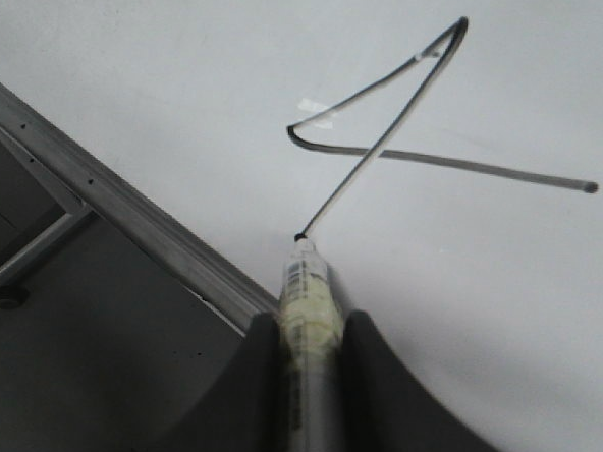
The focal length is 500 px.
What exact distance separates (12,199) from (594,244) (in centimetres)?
129.1

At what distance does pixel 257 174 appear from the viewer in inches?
7.97

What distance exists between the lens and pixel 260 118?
0.20 metres

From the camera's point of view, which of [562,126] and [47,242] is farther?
[47,242]

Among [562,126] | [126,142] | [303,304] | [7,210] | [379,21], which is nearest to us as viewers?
[303,304]

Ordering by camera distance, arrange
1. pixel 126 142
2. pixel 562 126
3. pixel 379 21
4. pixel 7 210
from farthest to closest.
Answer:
1. pixel 7 210
2. pixel 126 142
3. pixel 379 21
4. pixel 562 126

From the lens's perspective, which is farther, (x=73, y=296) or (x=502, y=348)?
(x=73, y=296)

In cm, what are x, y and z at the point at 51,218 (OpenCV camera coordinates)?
(-63.0, -2.0, 128.6)

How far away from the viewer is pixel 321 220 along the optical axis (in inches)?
7.49

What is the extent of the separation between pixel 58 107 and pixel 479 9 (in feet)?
0.70

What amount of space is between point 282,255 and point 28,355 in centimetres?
124.0

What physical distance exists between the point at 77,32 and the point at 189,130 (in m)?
0.09

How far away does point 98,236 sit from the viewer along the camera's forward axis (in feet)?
4.36

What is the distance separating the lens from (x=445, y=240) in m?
0.17

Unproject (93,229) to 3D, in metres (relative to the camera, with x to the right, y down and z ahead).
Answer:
(-0.550, 0.009, 1.341)

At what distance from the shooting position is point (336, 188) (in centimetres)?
18.5

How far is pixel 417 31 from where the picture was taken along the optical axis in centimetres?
16.2

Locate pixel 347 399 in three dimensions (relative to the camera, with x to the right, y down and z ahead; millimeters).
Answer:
(9, 34, 99)

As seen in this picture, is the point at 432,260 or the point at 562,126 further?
the point at 432,260

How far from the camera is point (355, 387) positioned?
0.09m

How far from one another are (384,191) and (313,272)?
39mm

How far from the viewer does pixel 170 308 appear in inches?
47.42

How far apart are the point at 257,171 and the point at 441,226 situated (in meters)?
0.08
